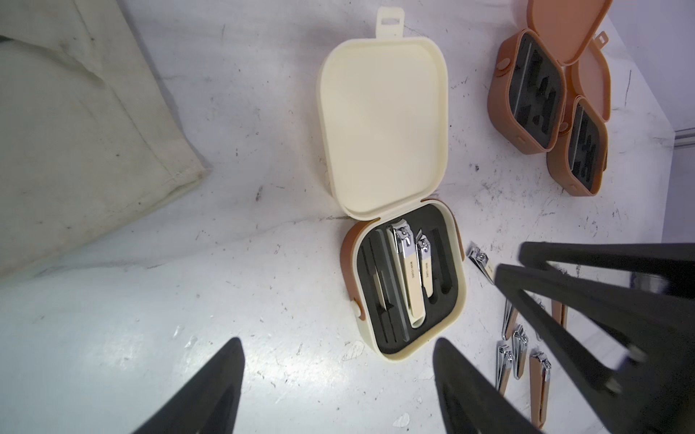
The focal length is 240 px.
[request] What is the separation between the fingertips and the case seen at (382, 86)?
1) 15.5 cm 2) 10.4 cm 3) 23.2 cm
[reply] 1
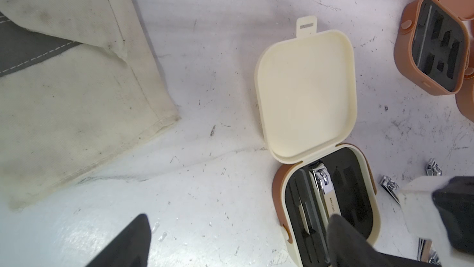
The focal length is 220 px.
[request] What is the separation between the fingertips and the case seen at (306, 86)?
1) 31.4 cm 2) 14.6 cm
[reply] 2
